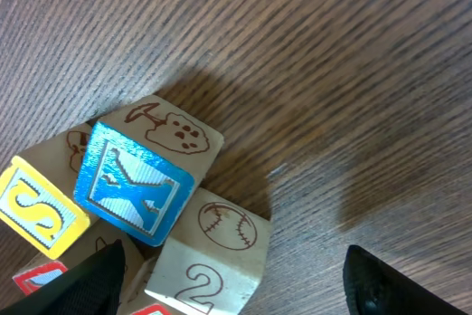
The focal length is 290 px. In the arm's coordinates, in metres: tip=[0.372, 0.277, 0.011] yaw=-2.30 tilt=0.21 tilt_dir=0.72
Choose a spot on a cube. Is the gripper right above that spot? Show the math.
Cube: at (29, 200)
Where the gripper would land: (233, 259)
Error right in the image ≈ -0.063 m
Error up in the image ≈ 0.020 m
Image right, in the arm's axes = (cos(yaw), sin(yaw)) = (cos(-2.30), sin(-2.30)) = (-0.666, -0.746)
Image up, in the arm's axes = (-sin(yaw), cos(yaw)) = (0.746, -0.666)
Move = error right · image right + error up · image up = -0.063 · (-0.666, -0.746) + 0.020 · (0.746, -0.666) = (0.057, 0.034) m
Goal = tip + move = (0.372, 0.277) + (0.057, 0.034) = (0.429, 0.311) m
Distance to move = √(0.057² + 0.034²) = 0.066 m
Lined up (within 0.02 m)? 0.066 ≥ 0.02, so no
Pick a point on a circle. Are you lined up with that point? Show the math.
Circle: at (225, 224)
Where the gripper would land: (233, 259)
Error right in the image ≈ -0.004 m
Error up in the image ≈ 0.010 m
Image right, in the arm's axes = (cos(yaw), sin(yaw)) = (cos(-2.30), sin(-2.30)) = (-0.666, -0.746)
Image up, in the arm's axes = (-sin(yaw), cos(yaw)) = (0.746, -0.666)
Move = error right · image right + error up · image up = -0.004 · (-0.666, -0.746) + 0.010 · (0.746, -0.666) = (0.010, -0.004) m
Goal = tip + move = (0.372, 0.277) + (0.010, -0.004) = (0.382, 0.273) m
Distance to move = √(0.010² + (-0.004)²) = 0.011 m
Lined up (within 0.02 m)? 0.011 < 0.02, so yes
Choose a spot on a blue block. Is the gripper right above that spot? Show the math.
Blue block: at (133, 188)
Where the gripper would land: (233, 259)
Error right in the image ≈ -0.026 m
Error up in the image ≈ 0.029 m
Image right, in the arm's axes = (cos(yaw), sin(yaw)) = (cos(-2.30), sin(-2.30)) = (-0.666, -0.746)
Image up, in the arm's axes = (-sin(yaw), cos(yaw)) = (0.746, -0.666)
Move = error right · image right + error up · image up = -0.026 · (-0.666, -0.746) + 0.029 · (0.746, -0.666) = (0.039, 0.000) m
Goal = tip + move = (0.372, 0.277) + (0.039, 0.000) = (0.411, 0.277) m
Distance to move = √(0.039² + 0.000²) = 0.039 m
Lined up (within 0.02 m)? 0.039 ≥ 0.02, so no
